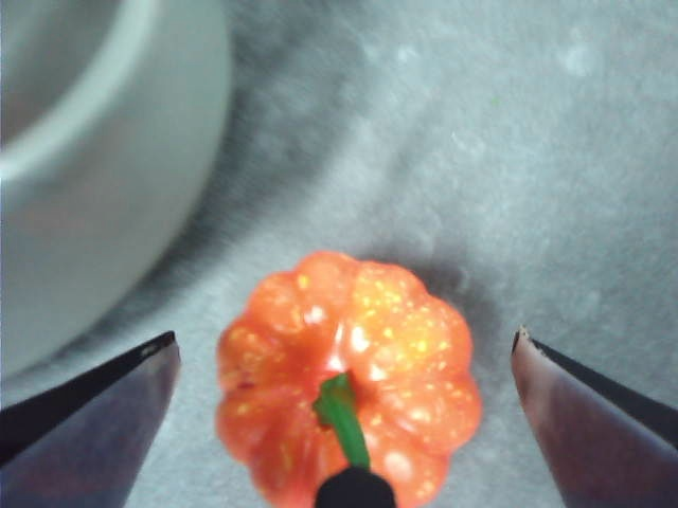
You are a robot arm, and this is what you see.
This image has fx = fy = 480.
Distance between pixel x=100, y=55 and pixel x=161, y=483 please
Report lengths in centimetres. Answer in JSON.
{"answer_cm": 18.3}

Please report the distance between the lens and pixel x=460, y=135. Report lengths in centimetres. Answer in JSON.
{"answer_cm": 20.9}

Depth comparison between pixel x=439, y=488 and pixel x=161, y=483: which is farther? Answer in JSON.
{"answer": "pixel x=161, y=483"}

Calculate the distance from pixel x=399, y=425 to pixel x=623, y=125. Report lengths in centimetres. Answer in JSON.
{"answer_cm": 16.1}

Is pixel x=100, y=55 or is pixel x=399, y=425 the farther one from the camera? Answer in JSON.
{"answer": "pixel x=100, y=55"}

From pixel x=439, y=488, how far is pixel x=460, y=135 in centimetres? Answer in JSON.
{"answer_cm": 14.2}

